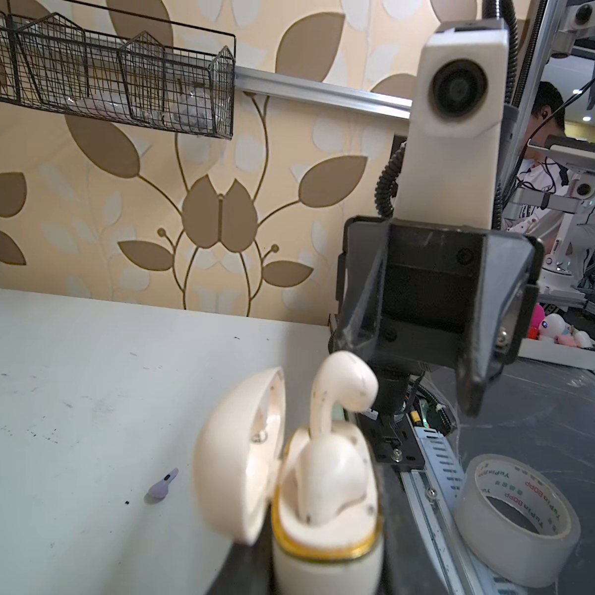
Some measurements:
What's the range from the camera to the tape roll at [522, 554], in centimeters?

27.5

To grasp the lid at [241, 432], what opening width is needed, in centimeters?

1.8

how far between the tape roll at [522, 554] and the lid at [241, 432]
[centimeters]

32.7

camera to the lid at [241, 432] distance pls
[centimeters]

6.5

